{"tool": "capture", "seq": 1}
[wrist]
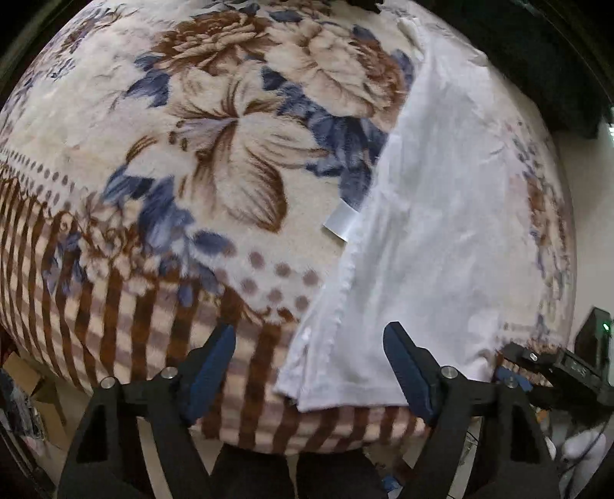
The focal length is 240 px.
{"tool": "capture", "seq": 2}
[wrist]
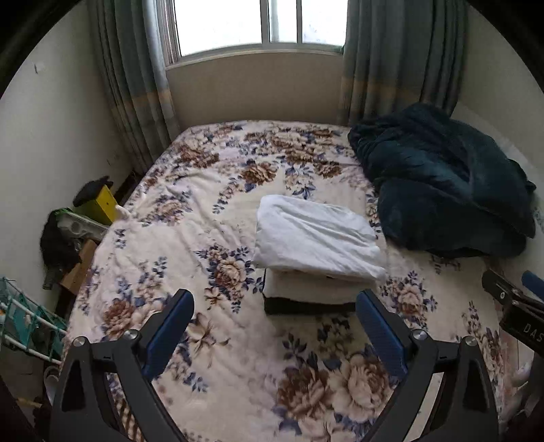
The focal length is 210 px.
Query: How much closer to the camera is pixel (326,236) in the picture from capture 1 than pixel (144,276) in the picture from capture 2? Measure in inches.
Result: 16.2 in
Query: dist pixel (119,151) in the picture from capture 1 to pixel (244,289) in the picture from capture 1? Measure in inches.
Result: 6.1 in
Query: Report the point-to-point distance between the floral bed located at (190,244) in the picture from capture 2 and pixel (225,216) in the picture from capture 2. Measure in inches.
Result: 6.4 in
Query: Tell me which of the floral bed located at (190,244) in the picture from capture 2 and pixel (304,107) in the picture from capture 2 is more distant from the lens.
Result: pixel (304,107) in the picture from capture 2
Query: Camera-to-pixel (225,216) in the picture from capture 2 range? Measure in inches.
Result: 29.0 in
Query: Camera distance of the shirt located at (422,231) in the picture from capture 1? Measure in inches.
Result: 7.2 in
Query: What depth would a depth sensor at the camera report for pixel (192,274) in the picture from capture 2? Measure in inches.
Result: 23.2 in
